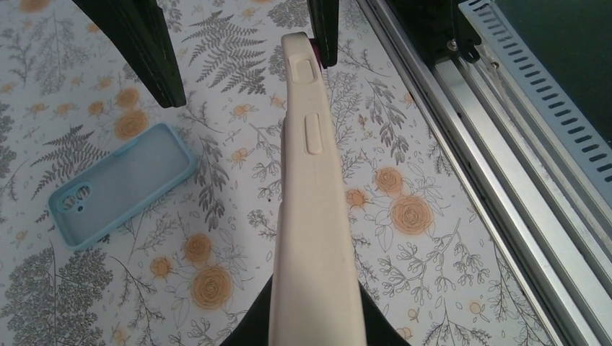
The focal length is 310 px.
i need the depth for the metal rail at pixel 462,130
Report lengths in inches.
approx. 13.0 inches

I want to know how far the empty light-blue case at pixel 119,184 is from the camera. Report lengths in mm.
approx. 338 millimetres

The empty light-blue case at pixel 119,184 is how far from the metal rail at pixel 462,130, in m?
approx. 0.374 metres

